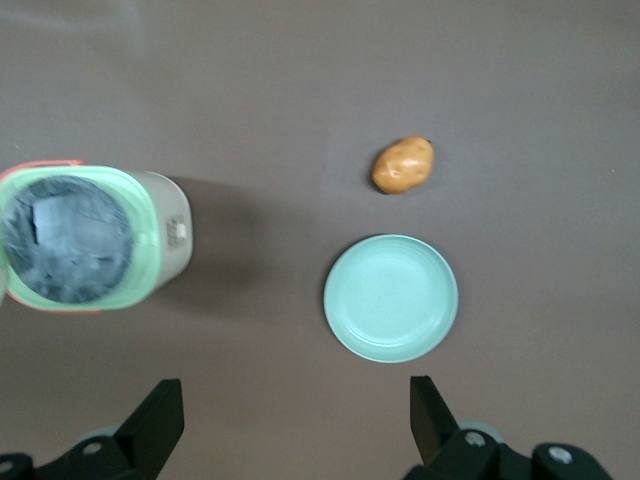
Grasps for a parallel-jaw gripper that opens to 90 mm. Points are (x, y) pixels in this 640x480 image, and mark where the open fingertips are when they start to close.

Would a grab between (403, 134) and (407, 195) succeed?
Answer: Yes

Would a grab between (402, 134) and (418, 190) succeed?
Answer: Yes

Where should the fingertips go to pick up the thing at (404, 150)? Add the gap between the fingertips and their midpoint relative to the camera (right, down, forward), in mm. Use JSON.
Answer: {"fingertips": [[388, 139], [416, 192]], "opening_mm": 86, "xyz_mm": [112, -106, 551]}

